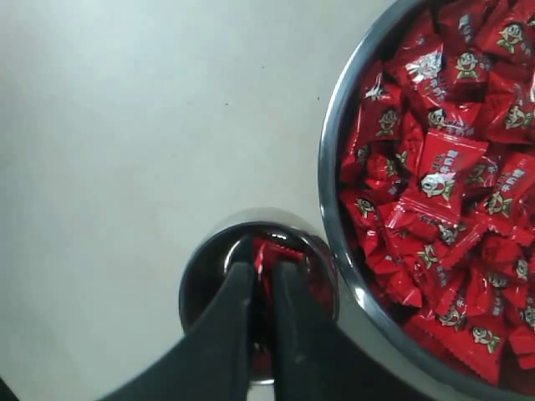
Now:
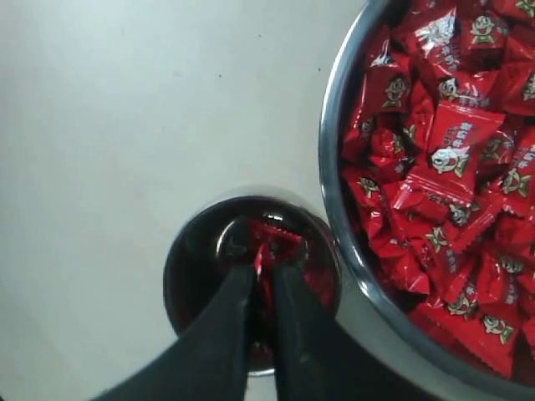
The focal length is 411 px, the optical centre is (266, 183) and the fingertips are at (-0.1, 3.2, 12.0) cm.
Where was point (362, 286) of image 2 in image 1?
[358, 300]
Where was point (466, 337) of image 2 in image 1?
[456, 347]
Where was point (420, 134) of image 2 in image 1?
[411, 160]
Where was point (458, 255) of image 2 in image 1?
[448, 271]
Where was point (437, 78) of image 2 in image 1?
[426, 108]
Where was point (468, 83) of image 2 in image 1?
[454, 114]
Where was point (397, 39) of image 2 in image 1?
[389, 72]
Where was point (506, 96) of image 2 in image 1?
[489, 126]
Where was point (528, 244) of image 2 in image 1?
[511, 261]
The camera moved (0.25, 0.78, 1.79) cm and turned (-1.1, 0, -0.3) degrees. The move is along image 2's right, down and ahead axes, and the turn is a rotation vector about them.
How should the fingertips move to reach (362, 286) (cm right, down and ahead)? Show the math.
Match in image 1: (358, 300)
Lens distortion: small
With the camera's turn undone = (358, 300) rotated by (1.1, 0, 0.3) degrees = (357, 292)
Shift in y = 292 - 286 = 6 px, too small to triangulate
Depth by eye ≈ 19.1 cm
Right of the camera = (x - centre x) · depth / focal length = (362 - 266) · 19.1 / 411 = 4.5 cm
Down from the camera = (y - centre y) · depth / focal length = (286 - 183) · 19.1 / 411 = 4.8 cm
Offset = (right, down, depth) - fingertips = (4.5, 4.8, 19.1) - (-0.1, 3.2, 12.0) = (4.6, 1.6, 7.1) cm
Would the fingertips close on that exact spot? no
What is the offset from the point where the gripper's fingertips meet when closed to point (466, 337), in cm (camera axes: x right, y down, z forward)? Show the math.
Match in image 1: (456, 347)
Lens distortion: small
With the camera's turn undone = (456, 347) rotated by (1.1, 0, 0.3) degrees = (454, 339)
Shift in x = 454 - 466 = -12 px
Pixels from centre = 454 - 266 = 188 px
Depth = (focal length · move right - pixels from centre · move ahead) / shift = (411 · 0.25 - 188 · 1.79) / (-12) = (102.75 - 336.52) / (-12) = -233.77 / (-12) = 19.5 cm
Right of the camera = (x - centre x) · depth / focal length = (466 - 266) · 19.5 / 411 = 9.5 cm
Down from the camera = (y - centre y) · depth / focal length = (337 - 183) · 19.5 / 411 = 7.3 cm
Offset = (right, down, depth) - fingertips = (9.5, 7.3, 19.5) - (-0.1, 3.2, 12.0) = (9.6, 4.1, 7.5) cm
Would the fingertips close on that exact spot? no
